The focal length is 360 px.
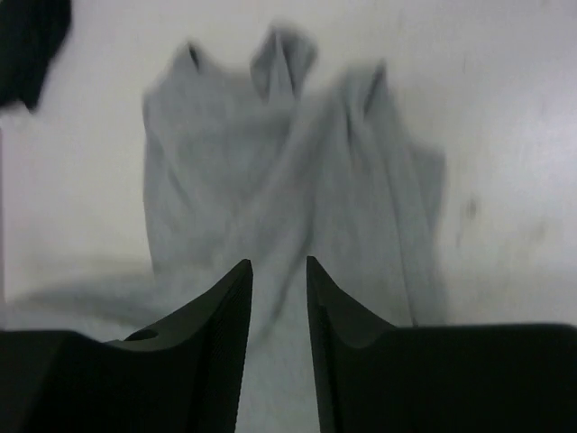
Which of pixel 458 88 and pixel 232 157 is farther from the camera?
pixel 232 157

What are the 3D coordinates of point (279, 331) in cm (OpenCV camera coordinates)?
(-0.8, 8.2, 26.0)

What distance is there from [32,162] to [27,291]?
197 mm

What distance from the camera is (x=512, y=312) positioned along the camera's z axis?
0.177 metres

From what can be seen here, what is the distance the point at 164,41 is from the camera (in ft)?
1.132

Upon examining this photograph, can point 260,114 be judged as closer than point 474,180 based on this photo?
No

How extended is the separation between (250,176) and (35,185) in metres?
0.428

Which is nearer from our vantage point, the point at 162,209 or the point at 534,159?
the point at 534,159

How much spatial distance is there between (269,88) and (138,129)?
174mm

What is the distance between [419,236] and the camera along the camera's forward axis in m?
0.204

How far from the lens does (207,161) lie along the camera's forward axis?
12.06 inches

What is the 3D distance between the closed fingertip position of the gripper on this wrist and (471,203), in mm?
113

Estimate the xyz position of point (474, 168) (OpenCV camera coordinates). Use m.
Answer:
(0.098, -0.027, 0.188)

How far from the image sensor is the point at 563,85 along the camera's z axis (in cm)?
16.6

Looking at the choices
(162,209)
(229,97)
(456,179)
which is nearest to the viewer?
(456,179)

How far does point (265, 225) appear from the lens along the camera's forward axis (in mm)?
269

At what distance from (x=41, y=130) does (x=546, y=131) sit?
60.6 cm

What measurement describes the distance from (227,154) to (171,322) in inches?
8.82

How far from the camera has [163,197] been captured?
1.119ft

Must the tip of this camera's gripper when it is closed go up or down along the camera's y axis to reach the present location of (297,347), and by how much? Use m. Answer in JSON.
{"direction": "down", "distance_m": 0.071}

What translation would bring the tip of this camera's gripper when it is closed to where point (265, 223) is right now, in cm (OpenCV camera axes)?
(-1.4, -1.7, 12.0)

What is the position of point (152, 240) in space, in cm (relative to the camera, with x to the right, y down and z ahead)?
(-13.6, 2.0, 35.1)

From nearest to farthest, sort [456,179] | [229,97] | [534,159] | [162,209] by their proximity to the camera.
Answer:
[534,159], [456,179], [229,97], [162,209]

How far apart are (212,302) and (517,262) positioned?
157mm

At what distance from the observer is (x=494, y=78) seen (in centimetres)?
18.3

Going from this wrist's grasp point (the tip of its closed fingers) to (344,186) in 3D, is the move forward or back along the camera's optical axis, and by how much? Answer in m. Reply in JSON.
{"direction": "forward", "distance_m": 0.082}

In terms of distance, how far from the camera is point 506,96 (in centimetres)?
18.0
